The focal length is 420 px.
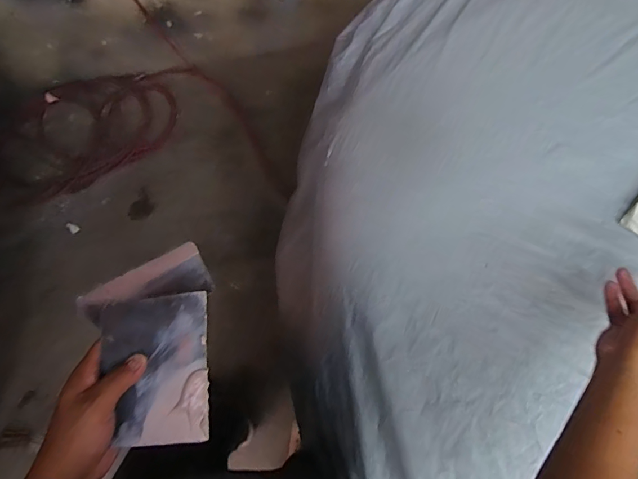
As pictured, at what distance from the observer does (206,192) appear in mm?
1706

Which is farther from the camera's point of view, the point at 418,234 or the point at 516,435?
the point at 418,234

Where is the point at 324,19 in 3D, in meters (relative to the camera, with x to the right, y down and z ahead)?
(0.022, -0.858, 1.640)

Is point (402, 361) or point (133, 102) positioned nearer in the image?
point (402, 361)

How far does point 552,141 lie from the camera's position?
69.4cm

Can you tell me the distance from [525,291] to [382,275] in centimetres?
22.1

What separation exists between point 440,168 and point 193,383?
540 mm

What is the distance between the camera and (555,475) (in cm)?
43.3

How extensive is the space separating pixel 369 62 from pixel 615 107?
45.6 centimetres

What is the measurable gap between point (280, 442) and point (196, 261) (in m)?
1.09

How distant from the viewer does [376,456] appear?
2.218 ft

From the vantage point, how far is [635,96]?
0.69 meters

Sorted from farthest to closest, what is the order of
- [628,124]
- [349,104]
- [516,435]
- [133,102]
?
[133,102]
[349,104]
[628,124]
[516,435]

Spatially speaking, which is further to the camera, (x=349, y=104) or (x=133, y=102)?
(x=133, y=102)

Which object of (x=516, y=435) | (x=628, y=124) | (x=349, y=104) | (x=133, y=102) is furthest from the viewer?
(x=133, y=102)

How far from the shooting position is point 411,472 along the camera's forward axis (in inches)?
24.94

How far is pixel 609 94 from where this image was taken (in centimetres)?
69.5

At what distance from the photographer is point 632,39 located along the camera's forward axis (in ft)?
2.34

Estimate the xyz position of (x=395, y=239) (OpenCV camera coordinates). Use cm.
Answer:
(13.3, 0.0, 73.7)

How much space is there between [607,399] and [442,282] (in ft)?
0.91

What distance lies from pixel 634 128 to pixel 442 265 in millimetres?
365

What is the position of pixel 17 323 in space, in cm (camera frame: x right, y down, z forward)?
(-110.8, 30.8, 152.9)

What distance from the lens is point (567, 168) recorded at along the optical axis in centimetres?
67.4
